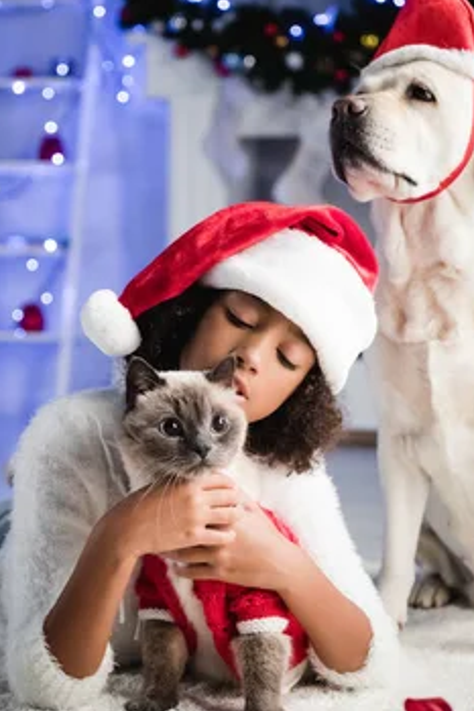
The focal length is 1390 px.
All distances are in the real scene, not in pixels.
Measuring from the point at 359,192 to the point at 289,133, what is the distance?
3771 millimetres

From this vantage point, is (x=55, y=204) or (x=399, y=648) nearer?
(x=399, y=648)

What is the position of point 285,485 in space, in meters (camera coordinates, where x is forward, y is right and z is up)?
(1.89, 0.07, -0.18)

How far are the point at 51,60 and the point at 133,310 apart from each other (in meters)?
4.79

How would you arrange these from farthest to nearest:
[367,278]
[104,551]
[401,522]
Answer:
[401,522] > [367,278] > [104,551]

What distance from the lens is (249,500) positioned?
5.70 ft

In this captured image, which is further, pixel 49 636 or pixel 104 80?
pixel 104 80

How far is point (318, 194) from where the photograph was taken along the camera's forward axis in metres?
5.95

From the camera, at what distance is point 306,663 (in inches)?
74.3

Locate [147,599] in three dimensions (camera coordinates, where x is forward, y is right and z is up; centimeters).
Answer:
(178, -11, -31)

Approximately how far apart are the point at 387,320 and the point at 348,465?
2662 mm

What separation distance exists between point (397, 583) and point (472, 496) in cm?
20

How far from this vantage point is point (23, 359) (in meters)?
6.44

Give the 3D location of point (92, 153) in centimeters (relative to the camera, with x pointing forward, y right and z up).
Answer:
(638, -66, 92)

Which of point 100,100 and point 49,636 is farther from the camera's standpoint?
point 100,100

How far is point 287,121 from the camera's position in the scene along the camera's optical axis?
5.89 m

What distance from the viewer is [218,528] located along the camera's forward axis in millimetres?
1643

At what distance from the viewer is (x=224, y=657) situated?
1848 mm

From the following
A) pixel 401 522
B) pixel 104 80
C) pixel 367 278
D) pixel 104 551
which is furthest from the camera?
pixel 104 80

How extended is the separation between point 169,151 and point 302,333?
4311 millimetres

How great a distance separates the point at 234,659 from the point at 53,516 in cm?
30

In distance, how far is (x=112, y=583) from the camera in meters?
1.63

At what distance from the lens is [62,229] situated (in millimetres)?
6426
